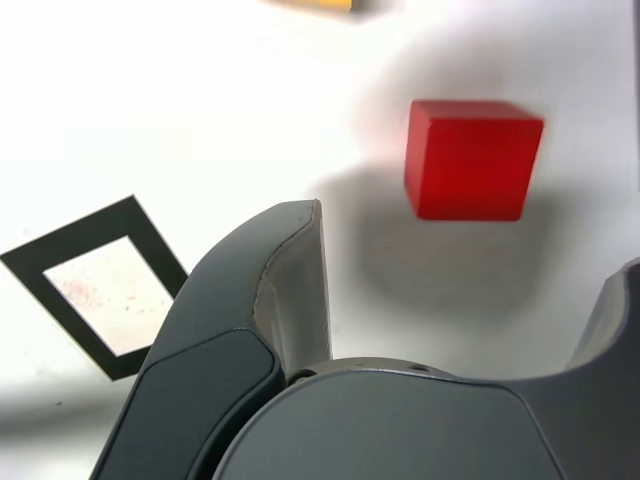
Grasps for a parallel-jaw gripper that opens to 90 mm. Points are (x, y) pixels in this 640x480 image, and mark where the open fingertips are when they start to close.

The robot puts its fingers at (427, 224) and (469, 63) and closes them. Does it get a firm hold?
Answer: Yes

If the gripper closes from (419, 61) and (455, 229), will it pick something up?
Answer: Yes

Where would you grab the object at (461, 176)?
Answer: [[376, 133], [535, 173]]

